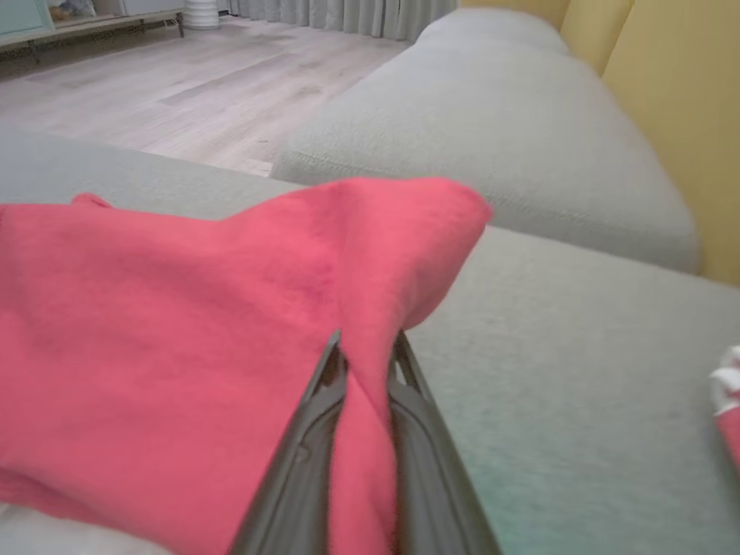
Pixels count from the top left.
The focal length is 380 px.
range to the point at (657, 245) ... 17.2 inches
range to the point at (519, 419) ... 6.5 inches
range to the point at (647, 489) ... 5.8 inches
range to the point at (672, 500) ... 5.7 inches
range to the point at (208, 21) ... 110.2 inches
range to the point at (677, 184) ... 23.0 inches
